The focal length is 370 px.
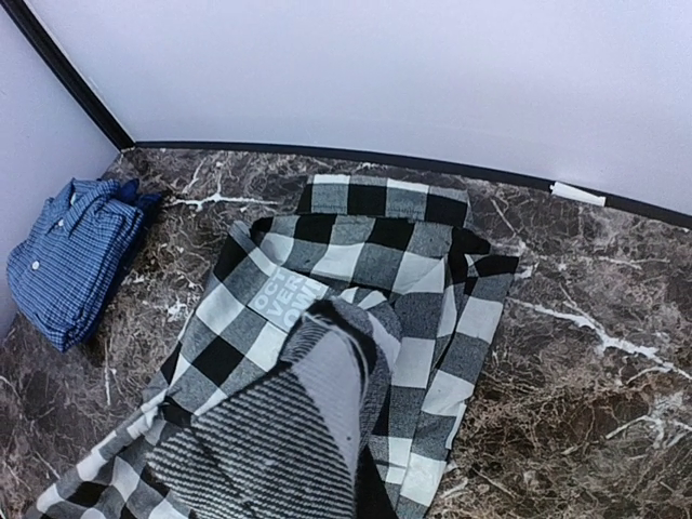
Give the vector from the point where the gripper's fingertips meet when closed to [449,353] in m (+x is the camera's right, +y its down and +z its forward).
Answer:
(0.087, 0.020, 0.178)

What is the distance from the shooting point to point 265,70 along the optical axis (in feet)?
1.314

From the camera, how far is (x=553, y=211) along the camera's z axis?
12.79 inches

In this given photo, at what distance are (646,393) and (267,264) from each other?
36.9 cm

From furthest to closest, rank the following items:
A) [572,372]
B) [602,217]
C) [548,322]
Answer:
[602,217] → [548,322] → [572,372]

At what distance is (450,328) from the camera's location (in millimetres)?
280

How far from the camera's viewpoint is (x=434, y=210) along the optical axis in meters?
0.331

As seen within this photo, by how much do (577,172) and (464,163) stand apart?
13.4 centimetres

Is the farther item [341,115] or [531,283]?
[341,115]

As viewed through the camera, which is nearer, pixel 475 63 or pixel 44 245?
pixel 475 63

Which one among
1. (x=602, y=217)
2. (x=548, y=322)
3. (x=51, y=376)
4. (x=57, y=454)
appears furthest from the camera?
(x=51, y=376)

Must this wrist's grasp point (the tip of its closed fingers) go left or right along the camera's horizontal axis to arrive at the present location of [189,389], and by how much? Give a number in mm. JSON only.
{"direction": "left", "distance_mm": 137}

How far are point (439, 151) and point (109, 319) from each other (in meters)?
0.463

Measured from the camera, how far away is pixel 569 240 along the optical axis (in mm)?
305

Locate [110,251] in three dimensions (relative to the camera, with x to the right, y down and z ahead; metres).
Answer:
(-0.287, -0.011, 0.413)

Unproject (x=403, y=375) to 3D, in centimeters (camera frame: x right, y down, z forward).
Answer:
(5.2, 8.8, 27.1)

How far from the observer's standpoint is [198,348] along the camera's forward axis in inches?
12.83

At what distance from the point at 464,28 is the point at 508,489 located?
14.76 inches

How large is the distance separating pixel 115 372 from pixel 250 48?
1.354ft

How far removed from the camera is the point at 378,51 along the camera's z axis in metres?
0.324

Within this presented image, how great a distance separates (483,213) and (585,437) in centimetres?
22.8

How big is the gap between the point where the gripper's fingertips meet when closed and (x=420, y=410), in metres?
0.185

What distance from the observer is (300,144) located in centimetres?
50.3

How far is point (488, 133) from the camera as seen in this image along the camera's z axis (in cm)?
35.6

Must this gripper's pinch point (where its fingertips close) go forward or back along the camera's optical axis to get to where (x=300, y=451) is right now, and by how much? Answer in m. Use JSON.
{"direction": "back", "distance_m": 0.035}

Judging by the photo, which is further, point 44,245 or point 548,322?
point 44,245

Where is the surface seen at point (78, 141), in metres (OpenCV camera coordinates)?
(-0.525, -0.242, 0.603)
